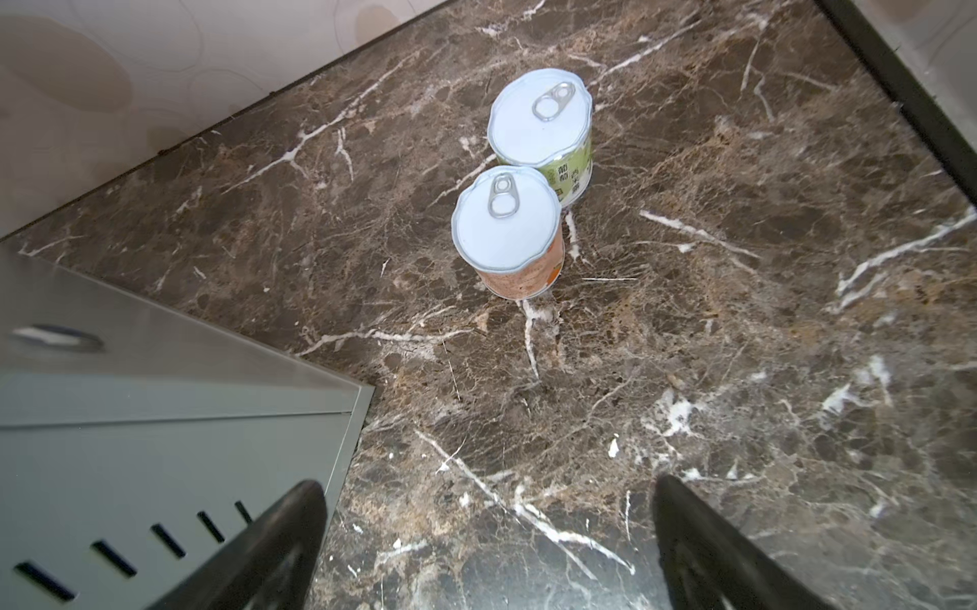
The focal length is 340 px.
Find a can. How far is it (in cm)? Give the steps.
Pixel: (507, 236)
Opposite edges: (452, 237), (558, 228)
Size in pixels = √((558 − 452)² + (237 − 228)²) = 106 px
Physical size ≈ 7.2 cm
Depth = focal length × physical size / size in pixels = 340 × 7.2 / 106 = 23.1 cm
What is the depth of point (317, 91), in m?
0.408
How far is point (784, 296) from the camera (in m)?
0.229
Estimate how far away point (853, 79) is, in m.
0.250
